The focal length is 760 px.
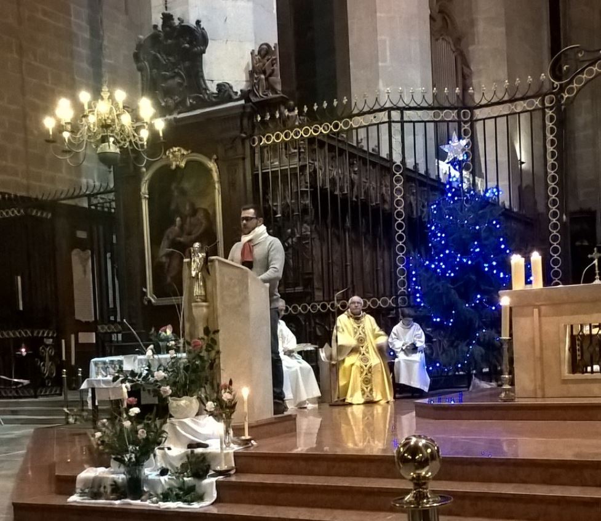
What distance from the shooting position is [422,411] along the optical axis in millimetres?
6910

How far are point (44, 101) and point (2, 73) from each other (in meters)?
0.98

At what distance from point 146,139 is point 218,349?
501 cm

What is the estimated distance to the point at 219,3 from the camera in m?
11.6

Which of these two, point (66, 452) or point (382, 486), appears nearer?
point (382, 486)

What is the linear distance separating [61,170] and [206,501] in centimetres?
1180

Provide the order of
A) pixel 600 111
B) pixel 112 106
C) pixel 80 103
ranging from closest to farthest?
1. pixel 112 106
2. pixel 80 103
3. pixel 600 111

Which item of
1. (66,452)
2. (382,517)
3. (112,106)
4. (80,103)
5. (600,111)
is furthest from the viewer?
(600,111)

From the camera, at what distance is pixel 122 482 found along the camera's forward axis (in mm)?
5582

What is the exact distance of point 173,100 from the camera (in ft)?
37.1

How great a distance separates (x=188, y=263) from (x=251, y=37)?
246 inches

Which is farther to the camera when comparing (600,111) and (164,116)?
(600,111)

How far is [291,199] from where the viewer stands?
10.5m

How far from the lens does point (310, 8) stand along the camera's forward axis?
1706cm

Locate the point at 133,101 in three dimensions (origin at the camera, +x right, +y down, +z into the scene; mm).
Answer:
(-3488, -3302, 15828)

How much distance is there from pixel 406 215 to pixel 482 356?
8.14 ft

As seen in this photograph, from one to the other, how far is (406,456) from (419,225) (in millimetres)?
8901

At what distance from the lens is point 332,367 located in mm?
9328

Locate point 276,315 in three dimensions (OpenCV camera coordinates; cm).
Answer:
(-22, 50, 702)

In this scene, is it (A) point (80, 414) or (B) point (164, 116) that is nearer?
(A) point (80, 414)

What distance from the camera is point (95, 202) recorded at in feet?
49.8

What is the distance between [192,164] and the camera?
36.7ft

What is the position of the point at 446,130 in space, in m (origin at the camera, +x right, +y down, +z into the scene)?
(3.20, -2.84, 16.67)
